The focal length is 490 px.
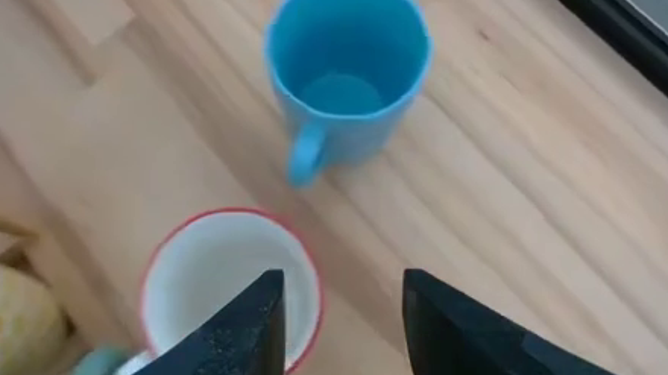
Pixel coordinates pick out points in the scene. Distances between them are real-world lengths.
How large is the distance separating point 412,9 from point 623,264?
221mm

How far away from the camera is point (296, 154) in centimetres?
26.2

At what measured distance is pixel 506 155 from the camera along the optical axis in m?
0.355

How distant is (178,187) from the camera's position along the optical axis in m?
0.339

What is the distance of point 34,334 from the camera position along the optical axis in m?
0.249

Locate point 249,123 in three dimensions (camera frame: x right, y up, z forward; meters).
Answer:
(-0.061, 0.046, 0.354)

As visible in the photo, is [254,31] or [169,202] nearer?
[169,202]

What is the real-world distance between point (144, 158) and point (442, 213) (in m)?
0.211

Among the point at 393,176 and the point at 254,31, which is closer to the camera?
the point at 393,176

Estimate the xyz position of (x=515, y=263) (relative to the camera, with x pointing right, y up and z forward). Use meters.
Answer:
(0.120, -0.051, 0.335)

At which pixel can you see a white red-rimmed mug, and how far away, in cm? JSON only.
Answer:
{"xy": [204, 269], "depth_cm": 22.5}

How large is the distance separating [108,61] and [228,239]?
217 millimetres

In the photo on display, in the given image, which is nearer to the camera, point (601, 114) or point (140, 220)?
point (140, 220)

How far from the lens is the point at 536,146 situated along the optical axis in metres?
0.358

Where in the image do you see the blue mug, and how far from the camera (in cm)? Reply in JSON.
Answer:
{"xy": [346, 63], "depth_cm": 34.8}

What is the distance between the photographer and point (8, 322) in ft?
0.733

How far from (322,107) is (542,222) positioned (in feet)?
0.561

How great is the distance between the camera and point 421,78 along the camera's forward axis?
26.3 centimetres

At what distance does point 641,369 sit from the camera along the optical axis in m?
0.320
